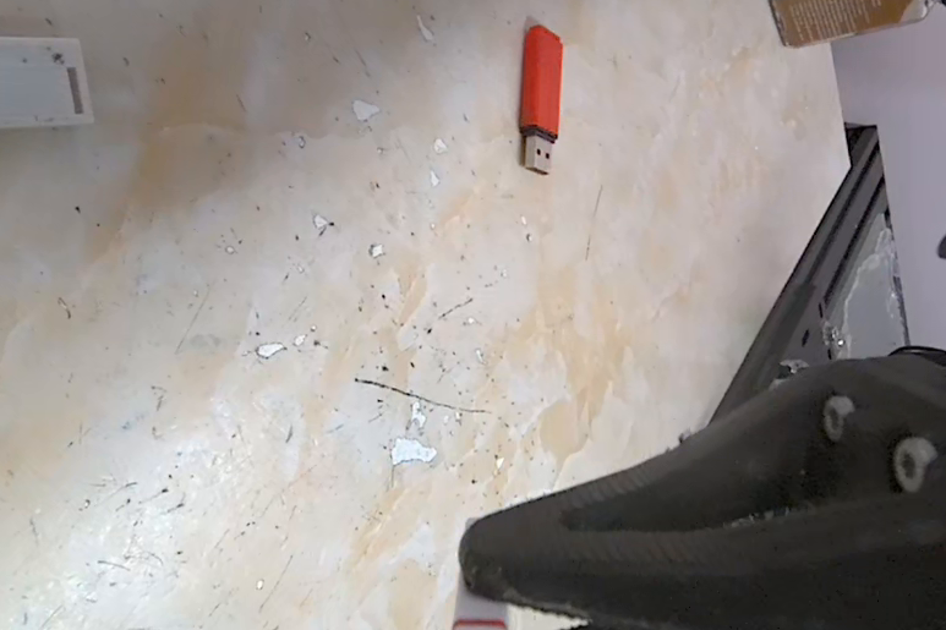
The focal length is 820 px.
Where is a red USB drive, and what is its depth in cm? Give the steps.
Position in the image: (543, 102)
Edge pixels: (537, 172), (543, 26)
Span in the image = sqrt((543 - 537)^2 + (172 - 26)^2) = 146 px
Physical span: about 5.4 cm
Distance = focal length * physical span / span in the image = 820 * 5.4 / 146 = 30.3 cm
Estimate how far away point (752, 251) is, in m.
0.499
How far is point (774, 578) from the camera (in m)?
0.100
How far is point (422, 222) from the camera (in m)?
0.278
